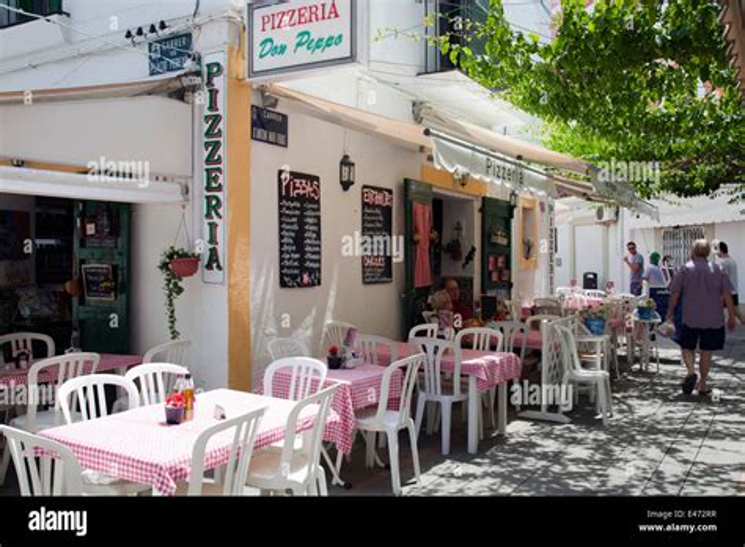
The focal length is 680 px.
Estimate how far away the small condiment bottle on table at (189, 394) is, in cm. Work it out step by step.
Edges: (186, 374), (190, 419)
Actual span ~ 28.5 cm
Span in the image = sqrt((190 - 186)**2 + (419 - 374)**2) = 45 px
Distance from the camera = focal length * actual span / span in the image = 680 * 28.5 / 45 = 430.7 cm
